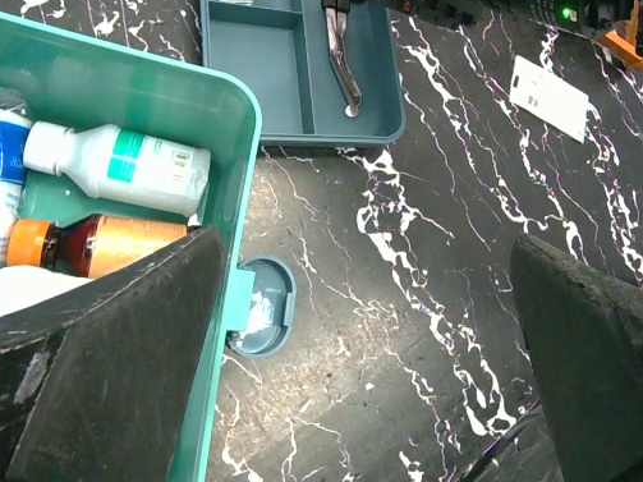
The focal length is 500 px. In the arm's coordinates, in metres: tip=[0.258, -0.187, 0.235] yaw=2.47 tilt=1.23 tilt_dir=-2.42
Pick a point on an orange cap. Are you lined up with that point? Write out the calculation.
Orange cap: at (27, 238)
Spot straight below the gripper: (262, 282)
Error right in the image ≈ -0.111 m
Error up in the image ≈ 0.023 m
Image right, in the arm's axes = (cos(yaw), sin(yaw)) = (cos(2.47), sin(2.47)) = (-0.783, 0.622)
Image up, in the arm's axes = (-sin(yaw), cos(yaw)) = (-0.622, -0.783)
Move = error right × image right + error up × image up = -0.111 × (-0.783, 0.622) + 0.023 × (-0.622, -0.783) = (0.073, -0.087) m
New position = tip + move = (0.258, -0.187) + (0.073, -0.087) = (0.331, -0.274) m
Length of the move = √(0.073² + (-0.087)²) = 0.114 m
Lined up (within 0.02 m)? 0.114 ≥ 0.02, so no
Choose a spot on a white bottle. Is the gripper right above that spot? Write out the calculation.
White bottle: at (118, 165)
Spot straight below the gripper: (262, 282)
Error right in the image ≈ -0.074 m
Error up in the image ≈ 0.068 m
Image right, in the arm's axes = (cos(yaw), sin(yaw)) = (cos(2.47), sin(2.47)) = (-0.783, 0.622)
Image up, in the arm's axes = (-sin(yaw), cos(yaw)) = (-0.622, -0.783)
Move = error right × image right + error up × image up = -0.074 × (-0.783, 0.622) + 0.068 × (-0.622, -0.783) = (0.016, -0.099) m
New position = tip + move = (0.258, -0.187) + (0.016, -0.099) = (0.274, -0.286) m
Length of the move = √(0.016² + (-0.099)²) = 0.100 m
Lined up (within 0.02 m)? 0.100 ≥ 0.02, so no
